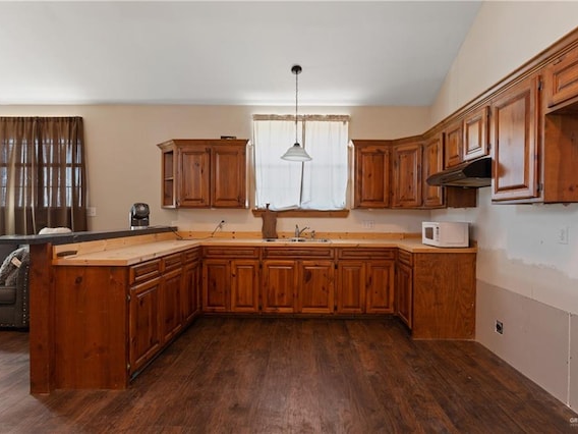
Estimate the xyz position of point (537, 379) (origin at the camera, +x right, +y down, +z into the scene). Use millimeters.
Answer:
(1877, 1223, 2324)

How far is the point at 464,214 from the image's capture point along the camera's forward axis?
351cm

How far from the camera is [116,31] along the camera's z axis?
11.7ft

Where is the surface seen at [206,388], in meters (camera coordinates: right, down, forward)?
(-0.61, 1.26, 2.37)

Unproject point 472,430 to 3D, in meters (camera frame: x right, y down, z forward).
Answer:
(1.10, 1.28, 1.86)

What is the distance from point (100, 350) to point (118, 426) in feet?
2.01

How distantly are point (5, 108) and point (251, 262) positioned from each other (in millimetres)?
4346

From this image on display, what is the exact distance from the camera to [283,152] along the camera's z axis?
455 centimetres

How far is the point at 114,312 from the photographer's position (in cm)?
237

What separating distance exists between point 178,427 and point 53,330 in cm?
120

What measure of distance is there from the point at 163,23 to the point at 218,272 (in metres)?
2.82

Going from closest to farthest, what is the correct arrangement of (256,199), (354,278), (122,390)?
(122,390) < (354,278) < (256,199)

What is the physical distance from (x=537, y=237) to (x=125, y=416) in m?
3.14

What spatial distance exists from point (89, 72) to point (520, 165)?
4.83 meters

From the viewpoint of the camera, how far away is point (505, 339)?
2.73m

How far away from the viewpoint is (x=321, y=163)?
4.50m

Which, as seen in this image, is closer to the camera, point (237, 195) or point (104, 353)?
point (104, 353)

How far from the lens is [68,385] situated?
7.86 ft

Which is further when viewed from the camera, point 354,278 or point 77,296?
point 354,278

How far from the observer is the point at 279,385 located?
94.2 inches

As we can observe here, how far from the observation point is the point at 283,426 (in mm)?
1935

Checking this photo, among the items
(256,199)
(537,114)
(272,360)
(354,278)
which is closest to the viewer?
(537,114)
